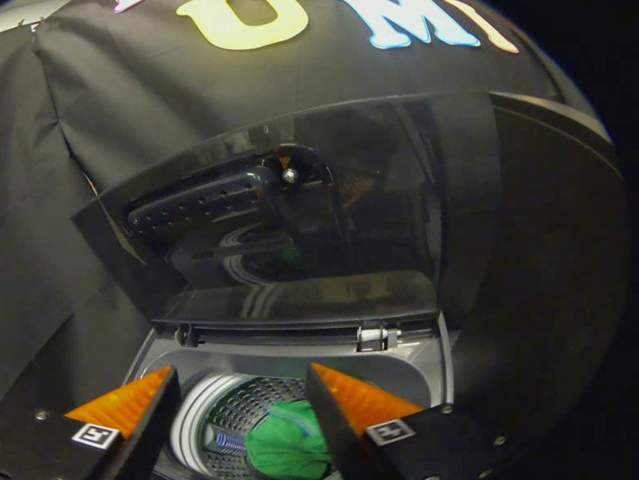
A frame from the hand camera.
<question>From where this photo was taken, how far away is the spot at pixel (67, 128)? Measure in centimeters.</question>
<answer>Approx. 41.5 cm</answer>
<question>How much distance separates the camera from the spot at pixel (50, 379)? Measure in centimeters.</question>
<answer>Approx. 30.7 cm</answer>
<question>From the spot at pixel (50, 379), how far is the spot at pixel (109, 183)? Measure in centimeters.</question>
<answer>Approx. 63.1 cm</answer>
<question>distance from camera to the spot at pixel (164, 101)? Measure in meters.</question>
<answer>Approx. 0.500 m</answer>
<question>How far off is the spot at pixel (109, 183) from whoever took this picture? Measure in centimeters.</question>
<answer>Approx. 52.7 cm</answer>
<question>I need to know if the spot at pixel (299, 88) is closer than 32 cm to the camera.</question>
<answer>No</answer>
